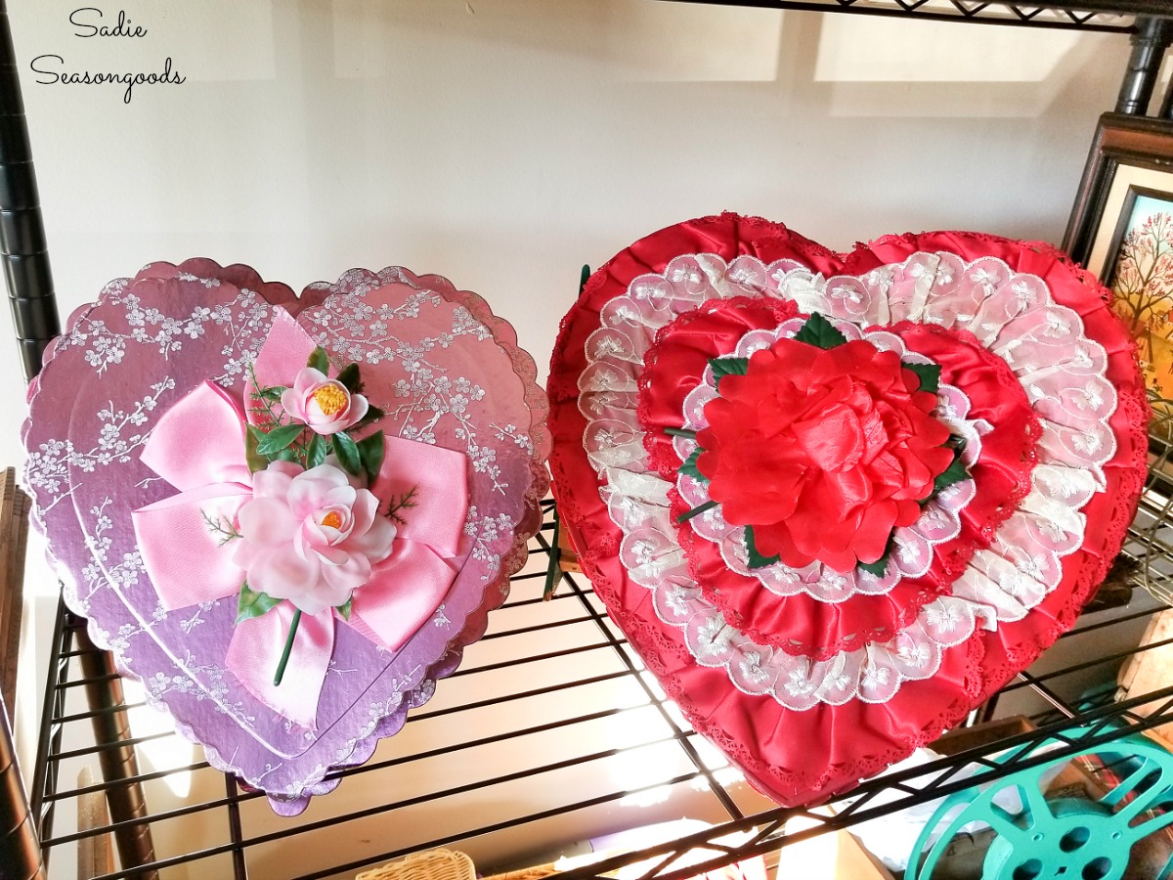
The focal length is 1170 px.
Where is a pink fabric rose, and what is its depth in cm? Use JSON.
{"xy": [310, 535], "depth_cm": 62.4}
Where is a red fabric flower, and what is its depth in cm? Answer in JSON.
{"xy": [821, 452], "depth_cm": 69.9}
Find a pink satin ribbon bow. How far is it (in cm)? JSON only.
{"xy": [228, 485], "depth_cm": 64.9}
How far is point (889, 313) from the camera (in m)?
0.785
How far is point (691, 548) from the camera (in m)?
0.736
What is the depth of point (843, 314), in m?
0.770
